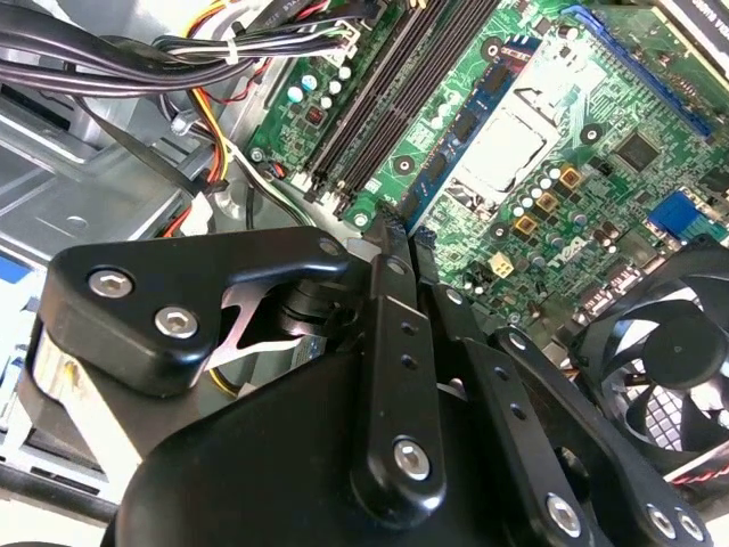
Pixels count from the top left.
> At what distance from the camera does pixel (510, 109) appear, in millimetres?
roughly 240 millimetres
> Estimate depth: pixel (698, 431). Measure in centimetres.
roughly 18.6 centimetres
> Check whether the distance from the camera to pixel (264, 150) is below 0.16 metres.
no
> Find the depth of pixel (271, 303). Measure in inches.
roughly 4.3 inches
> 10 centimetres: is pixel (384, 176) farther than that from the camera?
yes
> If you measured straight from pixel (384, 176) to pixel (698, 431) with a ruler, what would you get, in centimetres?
roughly 19.4 centimetres
